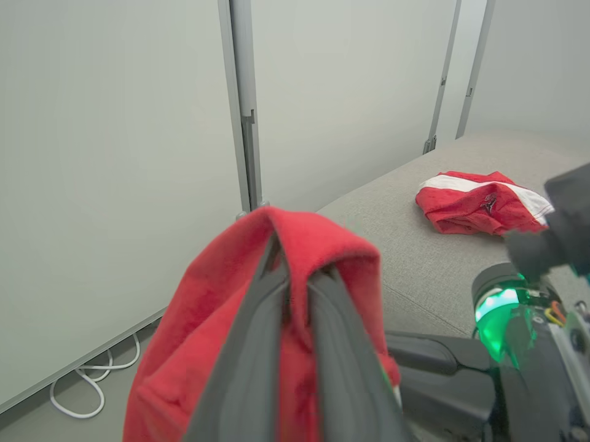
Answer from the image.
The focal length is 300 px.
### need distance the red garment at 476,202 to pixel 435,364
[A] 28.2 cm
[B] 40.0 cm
B

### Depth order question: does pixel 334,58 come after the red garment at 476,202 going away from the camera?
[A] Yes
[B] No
A

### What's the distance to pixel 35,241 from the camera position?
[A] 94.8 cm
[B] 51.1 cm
B

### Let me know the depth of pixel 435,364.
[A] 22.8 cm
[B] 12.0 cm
B

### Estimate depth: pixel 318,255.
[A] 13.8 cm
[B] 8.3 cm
B

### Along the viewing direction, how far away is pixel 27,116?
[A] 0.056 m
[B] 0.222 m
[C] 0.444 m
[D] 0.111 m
C

